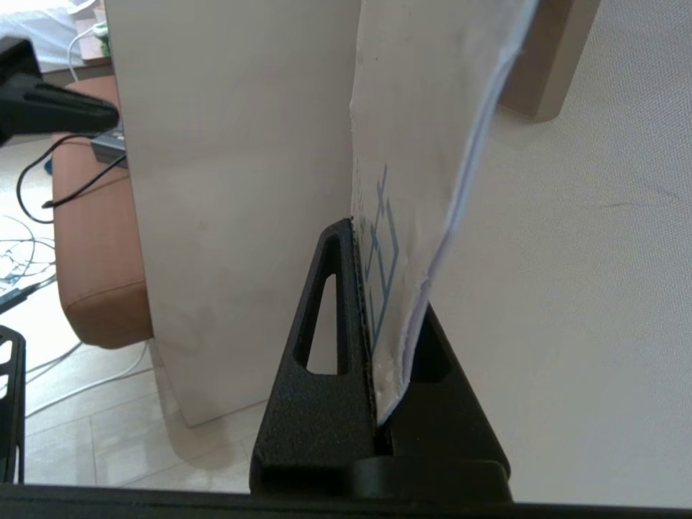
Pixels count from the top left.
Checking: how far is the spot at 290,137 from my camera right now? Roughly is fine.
In camera coordinates, the spot at 290,137 has a depth of 69 cm.

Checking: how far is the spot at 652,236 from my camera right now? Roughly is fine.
In camera coordinates, the spot at 652,236 has a depth of 27 cm.

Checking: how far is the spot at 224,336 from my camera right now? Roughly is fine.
In camera coordinates, the spot at 224,336 has a depth of 89 cm.

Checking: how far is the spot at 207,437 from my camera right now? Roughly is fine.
In camera coordinates, the spot at 207,437 has a depth of 99 cm.

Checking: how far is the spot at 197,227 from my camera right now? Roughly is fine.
In camera coordinates, the spot at 197,227 has a depth of 72 cm.

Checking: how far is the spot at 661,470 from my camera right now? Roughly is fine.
In camera coordinates, the spot at 661,470 has a depth of 34 cm.

